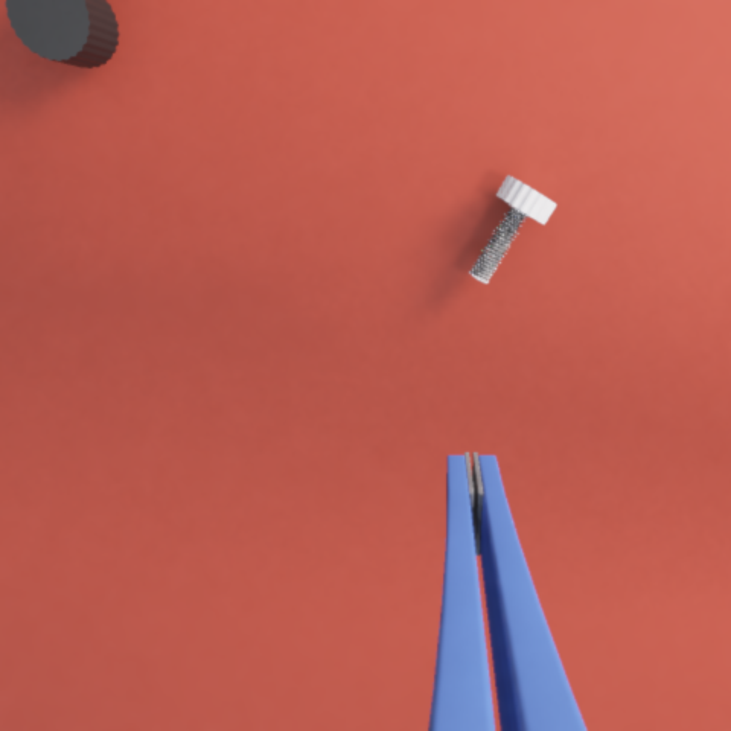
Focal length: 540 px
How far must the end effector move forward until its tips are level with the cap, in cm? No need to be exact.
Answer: 8 centimeters from the fingertips.
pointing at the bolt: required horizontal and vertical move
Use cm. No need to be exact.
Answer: 2 centimeters to the right and 5 centimeters up in the end effector's frame.
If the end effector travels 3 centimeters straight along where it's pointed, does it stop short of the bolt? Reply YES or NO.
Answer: YES
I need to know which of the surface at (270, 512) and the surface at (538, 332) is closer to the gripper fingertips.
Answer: closer: the surface at (538, 332)
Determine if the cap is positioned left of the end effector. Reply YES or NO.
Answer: YES
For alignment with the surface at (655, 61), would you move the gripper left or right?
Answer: I'd say right.
